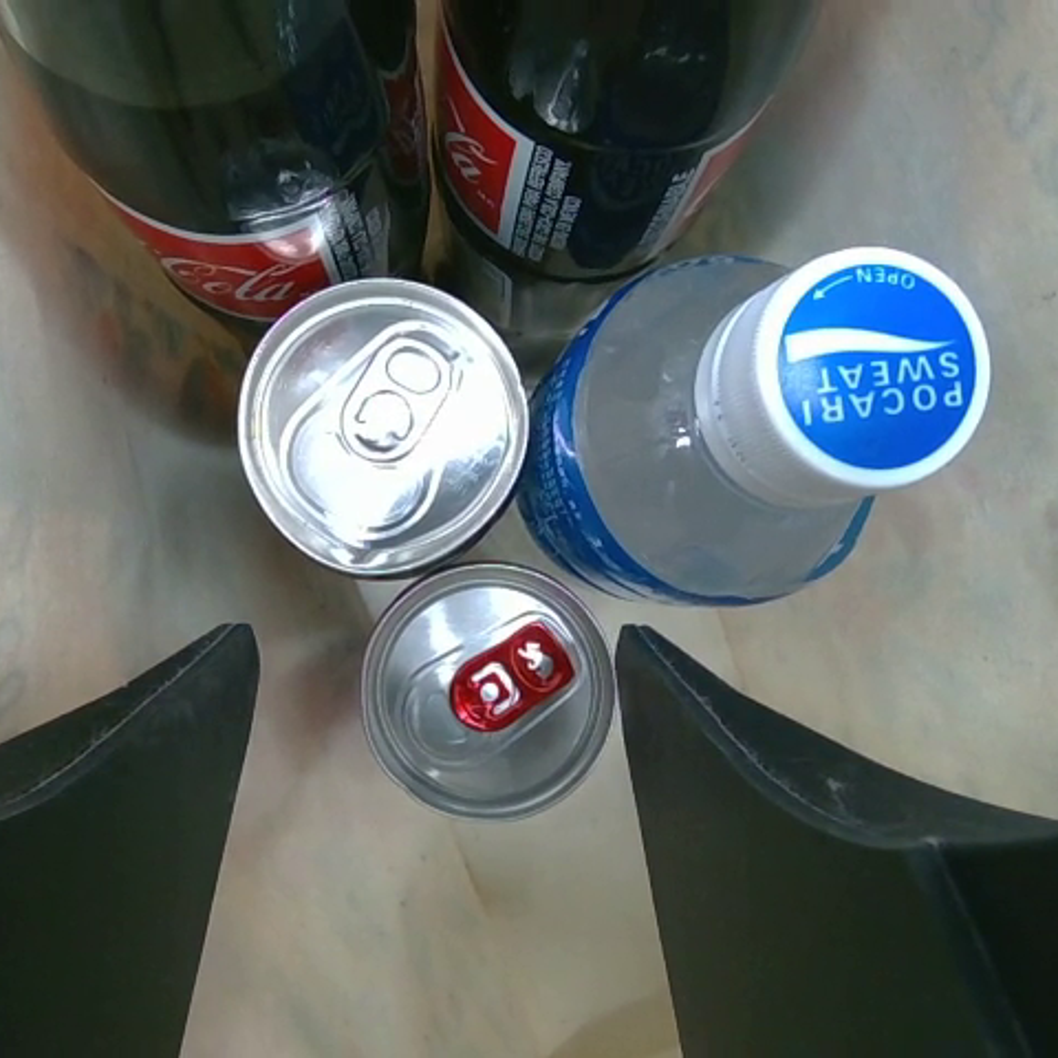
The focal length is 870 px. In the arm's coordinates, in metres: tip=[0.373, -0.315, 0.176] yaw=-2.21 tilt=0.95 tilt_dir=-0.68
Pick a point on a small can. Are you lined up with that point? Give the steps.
Small can: at (488, 666)
Where the gripper would land, going straight down: (432, 642)
Gap right in the picture: about 0.011 m
Gap up in the picture: about -0.005 m
Picture right, in the arm's axes = (cos(yaw), sin(yaw)) = (cos(-2.21), sin(-2.21)) = (-0.597, -0.803)
Picture up, in the arm's axes = (-sin(yaw), cos(yaw)) = (0.803, -0.597)
Move = gap right * picture right + gap up * picture up = 0.011 * (-0.597, -0.803) + (-0.005) * (0.803, -0.597) = (-0.011, -0.006) m
New position = tip + move = (0.373, -0.315) + (-0.011, -0.006) = (0.362, -0.321) m
Length of the move = sqrt((-0.011)^2 + (-0.006)^2) = 0.013 m
Lined up (within 0.02 m)? 0.013 < 0.02, so yes
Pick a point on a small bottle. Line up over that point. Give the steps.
Small bottle: at (726, 417)
Where the gripper would land, going straight down: (432, 642)
Gap right in the picture: about 0.038 m
Gap up in the picture: about 0.031 m
Picture right, in the arm's axes = (cos(yaw), sin(yaw)) = (cos(-2.21), sin(-2.21)) = (-0.597, -0.803)
Picture up, in the arm's axes = (-sin(yaw), cos(yaw)) = (0.803, -0.597)
Move = gap right * picture right + gap up * picture up = 0.038 * (-0.597, -0.803) + 0.031 * (0.803, -0.597) = (0.002, -0.049) m
New position = tip + move = (0.373, -0.315) + (0.002, -0.049) = (0.375, -0.364) m
Length of the move = sqrt(0.002^2 + (-0.049)^2) = 0.049 m
Already lined up (within 0.02 m)? 0.049 >= 0.02, so no
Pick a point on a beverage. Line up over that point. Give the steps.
Beverage: at (241, 131)
Where the gripper would land, going straight down: (432, 642)
Gap right in the picture: about -0.027 m
Gap up in the picture: about 0.071 m
Picture right, in the arm's axes = (cos(yaw), sin(yaw)) = (cos(-2.21), sin(-2.21)) = (-0.597, -0.803)
Picture up, in the arm's axes = (-sin(yaw), cos(yaw)) = (0.803, -0.597)
Move = gap right * picture right + gap up * picture up = -0.027 * (-0.597, -0.803) + 0.071 * (0.803, -0.597) = (0.073, -0.021) m
New position = tip + move = (0.373, -0.315) + (0.073, -0.021) = (0.446, -0.336) m
Length of the move = sqrt(0.073^2 + (-0.021)^2) = 0.076 m
Already lined up (within 0.02 m)? 0.076 >= 0.02, so no
